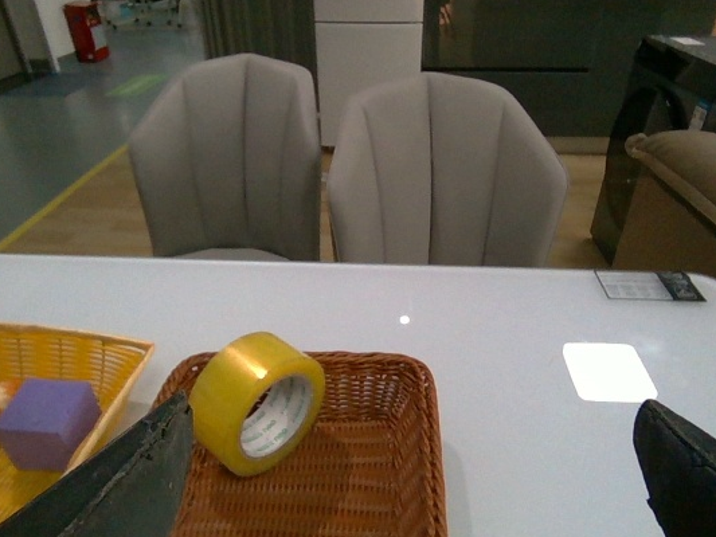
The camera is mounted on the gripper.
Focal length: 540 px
camera depth of the basket at (341,529) = 42.3 cm.
the surface at (384,113) depth estimate = 100.5 cm.
deeper object, the surface at (392,427) vs the surface at (247,91) = The surface at (247,91).
the surface at (233,375) or the surface at (419,192) farther away = The surface at (419,192).
proximity winner the surface at (642,314) vs the surface at (259,368) = The surface at (259,368).
distance from the basket at (341,529) to the surface at (419,192) = 73.0 cm.
